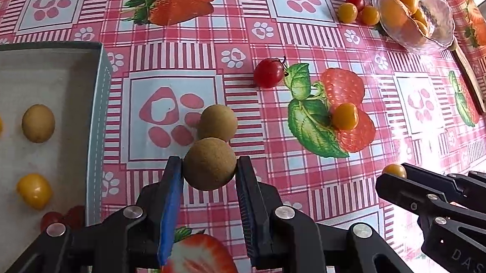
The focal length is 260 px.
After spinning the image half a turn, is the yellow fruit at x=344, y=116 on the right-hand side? no
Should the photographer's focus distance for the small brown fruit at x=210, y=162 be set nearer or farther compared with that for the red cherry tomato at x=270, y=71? nearer
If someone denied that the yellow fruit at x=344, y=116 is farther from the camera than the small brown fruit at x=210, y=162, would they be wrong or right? wrong
